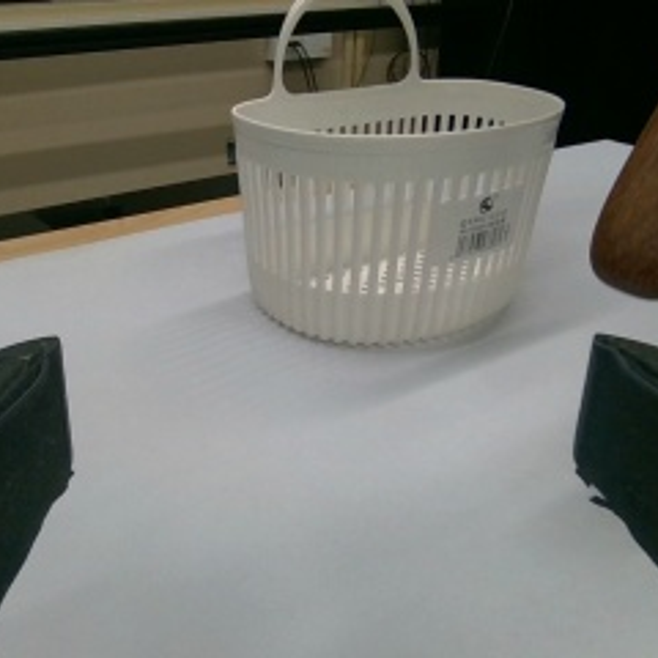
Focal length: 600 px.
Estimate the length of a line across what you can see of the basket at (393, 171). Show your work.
True size: about 14.0 cm
Edge pixels: (237, 137), (532, 215)
Size in pixels = sqrt((532 - 237)^2 + (215 - 137)^2) = 305 px
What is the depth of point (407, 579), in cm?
17.6
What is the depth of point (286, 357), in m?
0.28
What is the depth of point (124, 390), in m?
0.26
